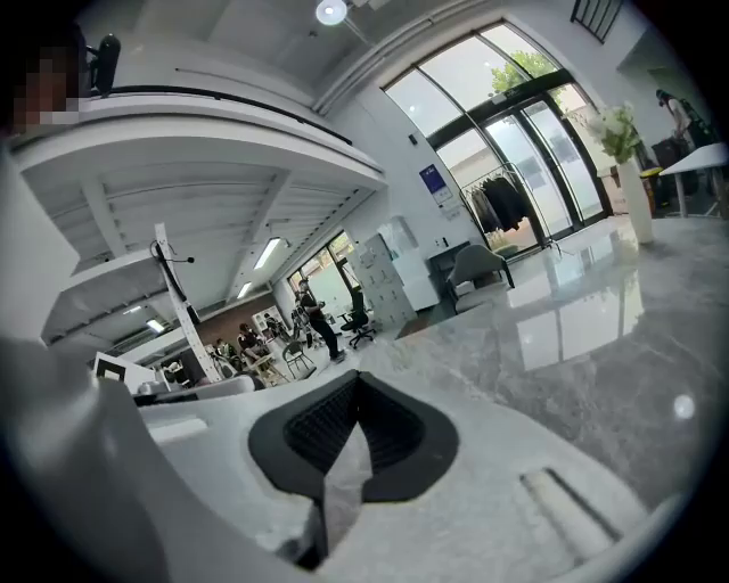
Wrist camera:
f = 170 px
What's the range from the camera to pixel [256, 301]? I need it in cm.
462.8 cm.
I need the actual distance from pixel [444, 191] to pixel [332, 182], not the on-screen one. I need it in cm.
188.9 cm.
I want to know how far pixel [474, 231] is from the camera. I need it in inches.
96.0 in.
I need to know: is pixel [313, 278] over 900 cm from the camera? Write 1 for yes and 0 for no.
0
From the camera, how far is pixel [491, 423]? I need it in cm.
16.3 cm.
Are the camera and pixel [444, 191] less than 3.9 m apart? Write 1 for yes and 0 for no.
1
